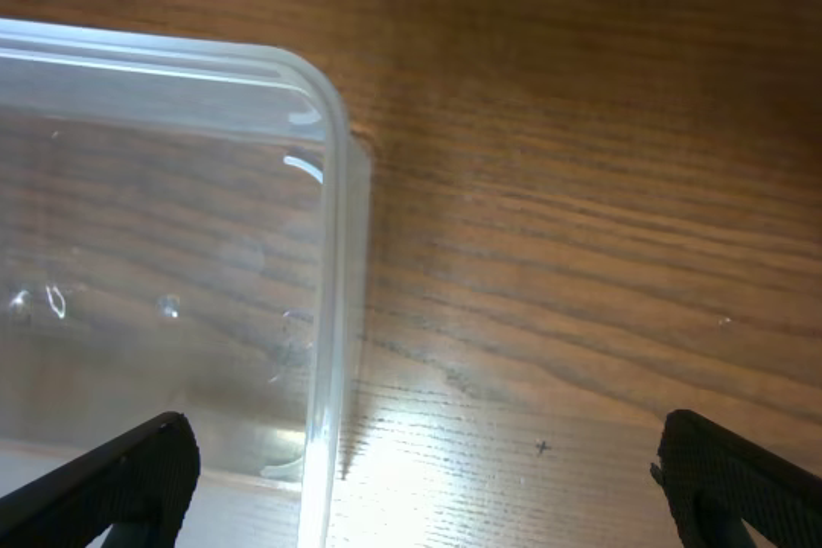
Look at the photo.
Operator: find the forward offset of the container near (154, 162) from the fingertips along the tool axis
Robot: 5.7 inches.
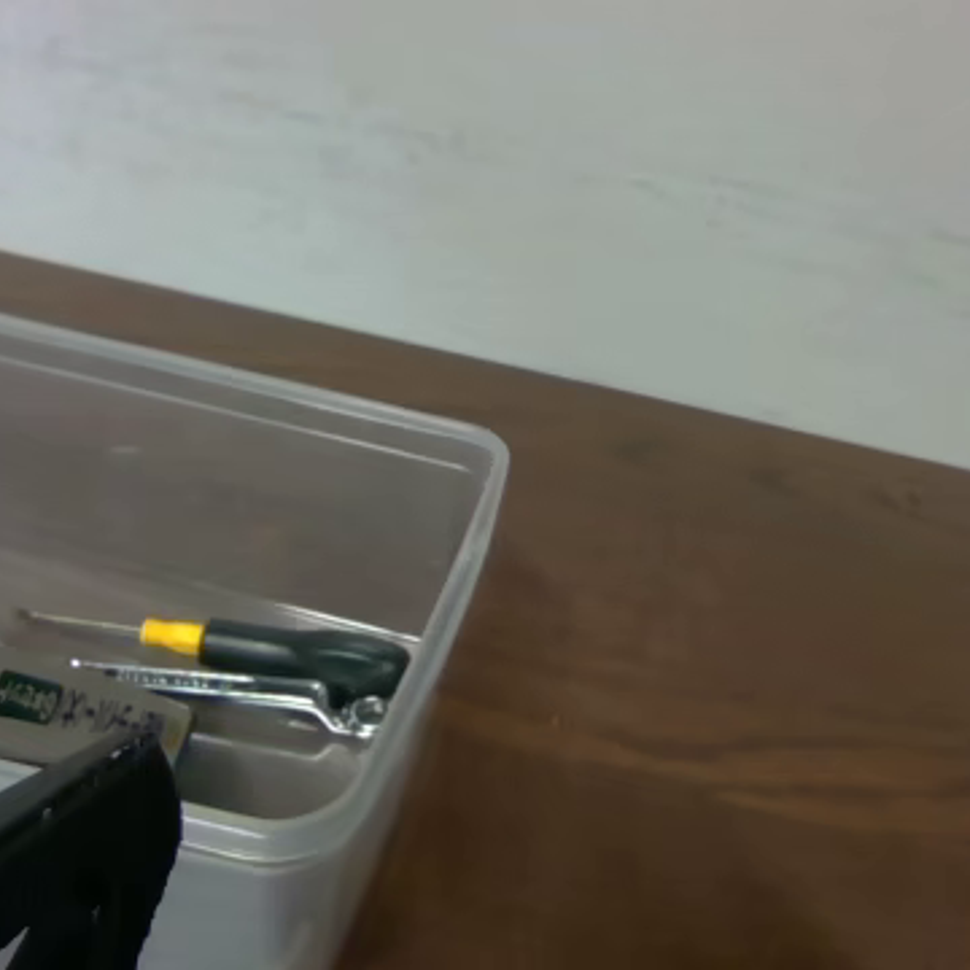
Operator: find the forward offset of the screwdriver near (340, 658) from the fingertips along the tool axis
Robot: 7.6 inches.
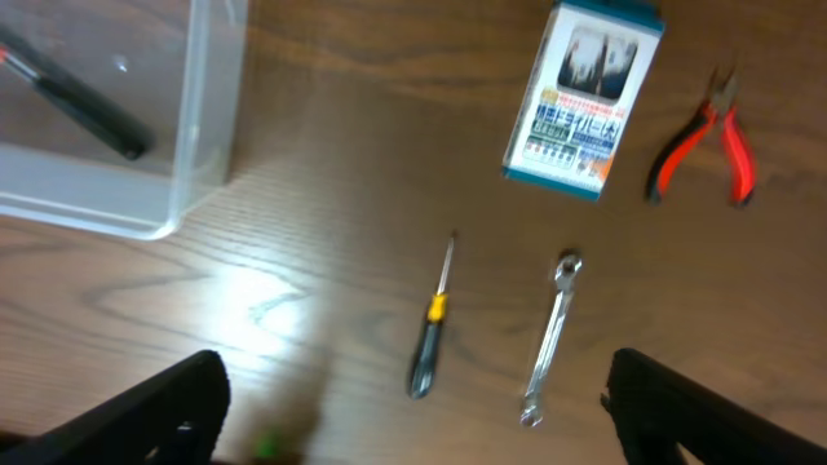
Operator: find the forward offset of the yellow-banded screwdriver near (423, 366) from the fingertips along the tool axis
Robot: 8.2 inches.
